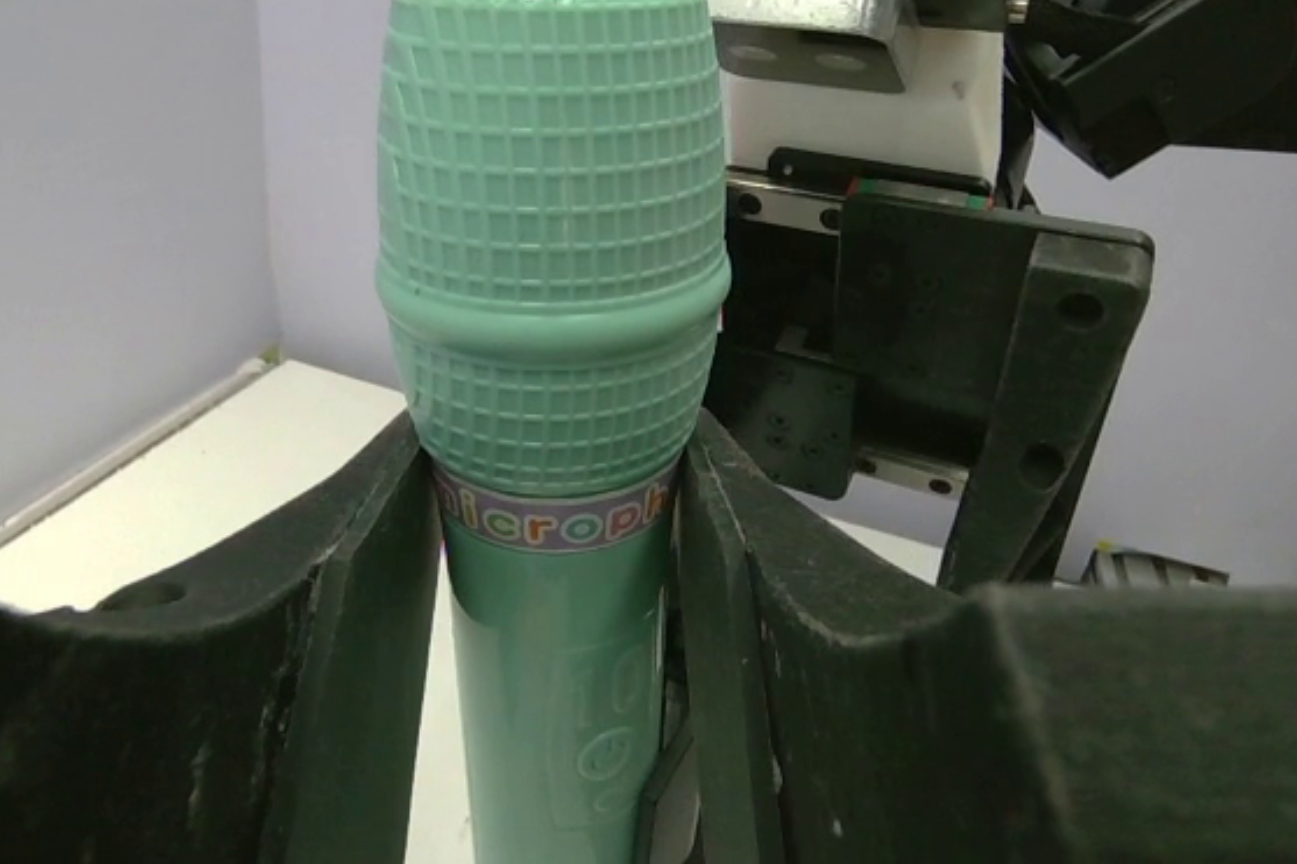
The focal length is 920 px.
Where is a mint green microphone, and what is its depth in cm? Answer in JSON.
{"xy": [553, 131], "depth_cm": 9.5}
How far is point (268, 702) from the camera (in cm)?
6.7
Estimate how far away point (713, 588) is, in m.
0.09
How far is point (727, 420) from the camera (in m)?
0.24
